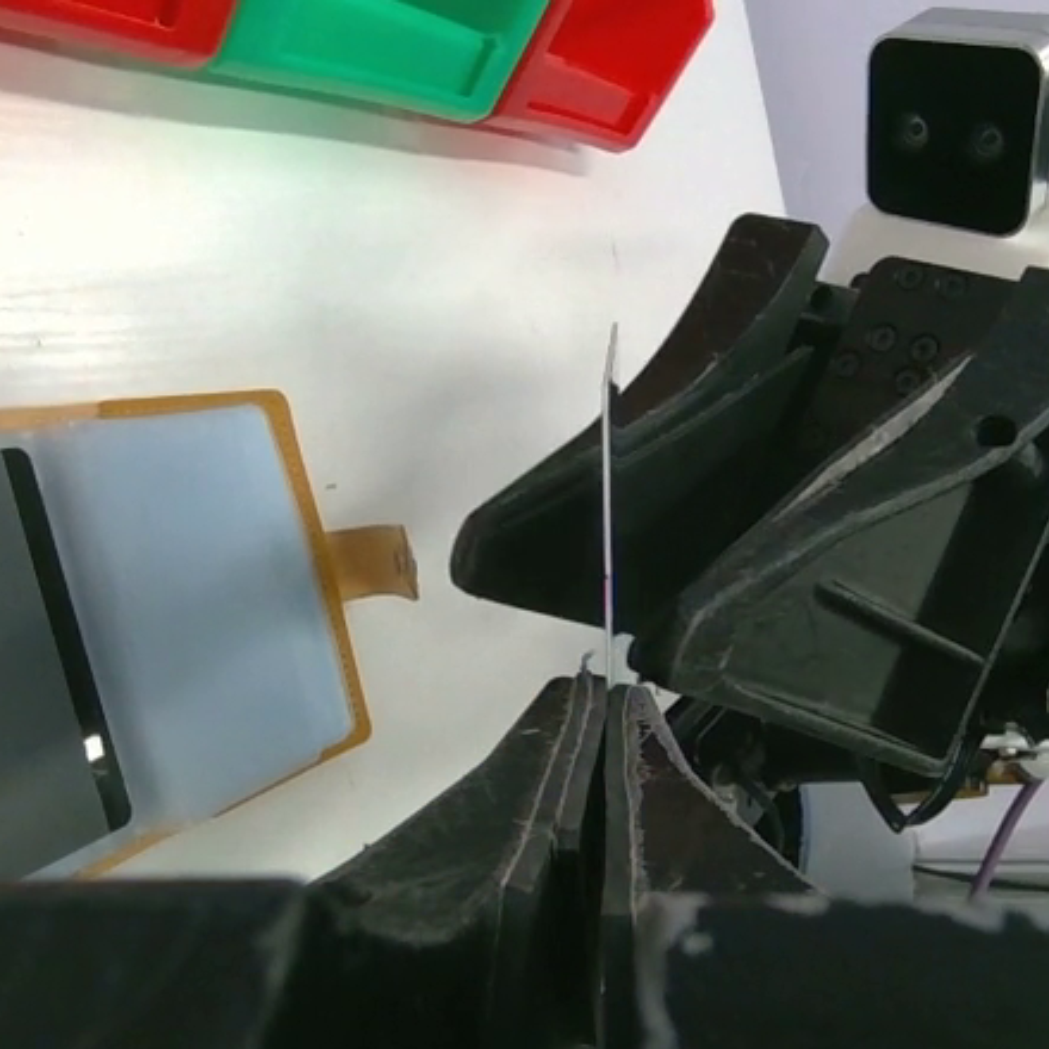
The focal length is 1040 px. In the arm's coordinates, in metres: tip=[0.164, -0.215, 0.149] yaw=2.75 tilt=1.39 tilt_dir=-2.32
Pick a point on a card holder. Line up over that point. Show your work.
Card holder: at (5, 601)
Spot straight below the gripper: (34, 750)
Error right in the image ≈ -0.012 m
Error up in the image ≈ 0.029 m
Image right, in the arm's axes = (cos(yaw), sin(yaw)) = (cos(2.75), sin(2.75)) = (-0.924, 0.382)
Image up, in the arm's axes = (-sin(yaw), cos(yaw)) = (-0.382, -0.924)
Move = error right * image right + error up * image up = -0.012 * (-0.924, 0.382) + 0.029 * (-0.382, -0.924) = (0.000, -0.031) m
Goal = tip + move = (0.164, -0.215) + (0.000, -0.031) = (0.164, -0.246) m
Length of the move = sqrt(0.000^2 + (-0.031)^2) = 0.031 m
Lined up before the move (within 0.02 m)? 0.031 >= 0.02, so no
